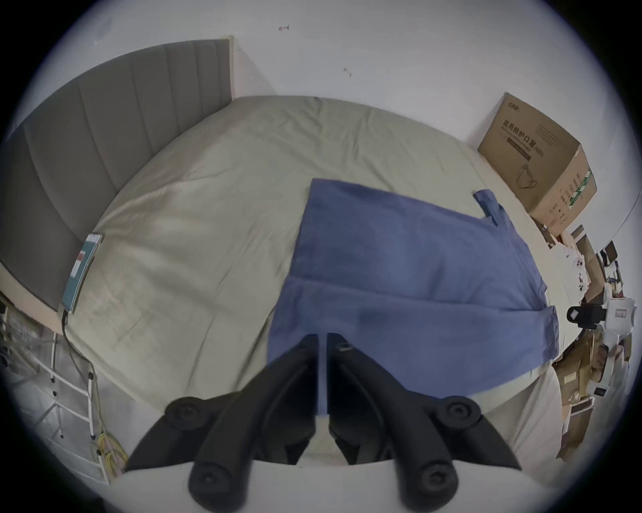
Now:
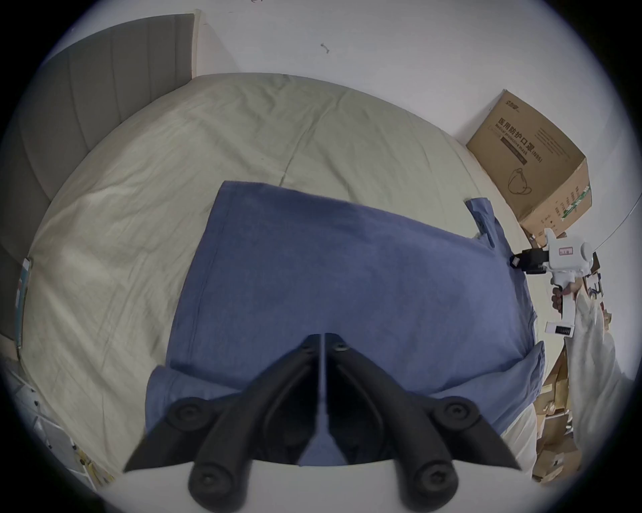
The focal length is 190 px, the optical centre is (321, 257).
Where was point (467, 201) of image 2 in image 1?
[475, 194]
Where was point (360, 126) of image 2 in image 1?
[388, 142]
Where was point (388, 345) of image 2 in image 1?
[426, 271]
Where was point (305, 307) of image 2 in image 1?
[377, 245]
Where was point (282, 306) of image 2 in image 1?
[364, 244]
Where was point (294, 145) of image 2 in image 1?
[347, 158]
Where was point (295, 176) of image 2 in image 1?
[354, 178]
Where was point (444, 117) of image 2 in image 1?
[455, 125]
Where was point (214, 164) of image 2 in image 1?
[297, 168]
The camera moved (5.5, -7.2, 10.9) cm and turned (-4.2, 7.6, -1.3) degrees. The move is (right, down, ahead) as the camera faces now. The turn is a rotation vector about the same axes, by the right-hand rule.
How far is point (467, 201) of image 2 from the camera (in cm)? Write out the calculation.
Same point in image 1: (475, 194)
Lens distortion: too large to triangulate
Depth ≈ 33.6 cm
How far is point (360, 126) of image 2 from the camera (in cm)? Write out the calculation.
Same point in image 1: (388, 142)
Lens distortion: too large to triangulate
Depth ≈ 36.5 cm
